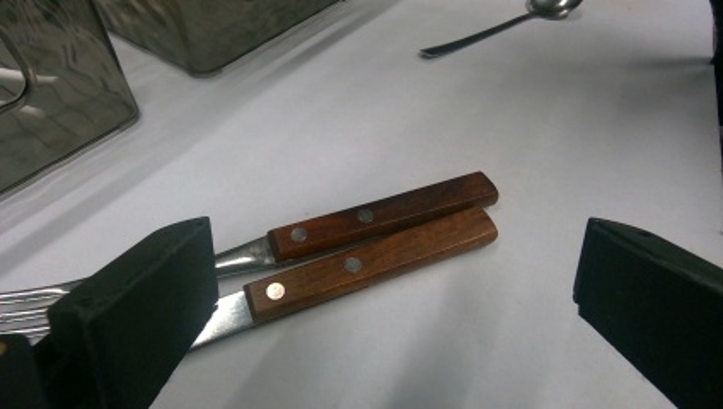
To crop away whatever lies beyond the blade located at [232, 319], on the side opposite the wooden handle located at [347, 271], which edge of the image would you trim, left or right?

left

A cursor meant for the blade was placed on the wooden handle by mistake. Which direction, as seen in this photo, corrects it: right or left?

left

